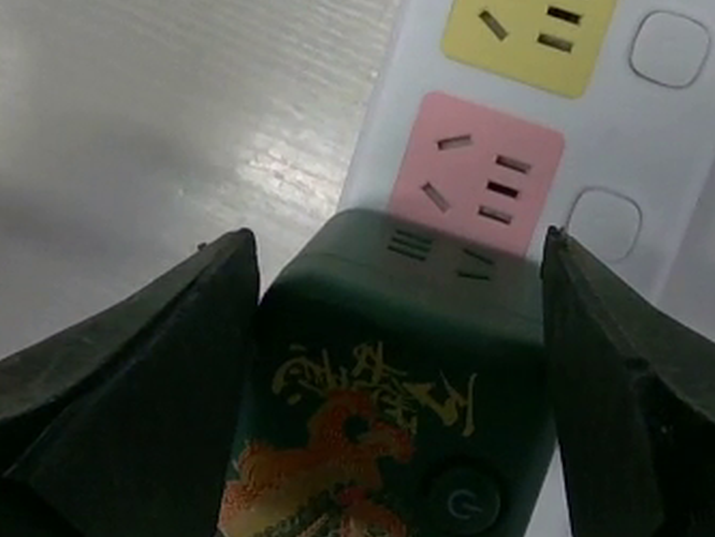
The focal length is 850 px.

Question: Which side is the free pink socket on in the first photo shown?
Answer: Right.

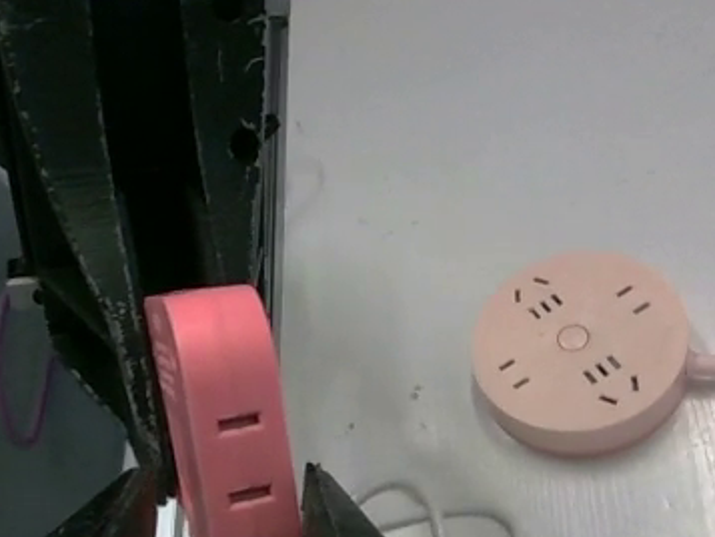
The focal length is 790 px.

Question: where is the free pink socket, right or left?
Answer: Left.

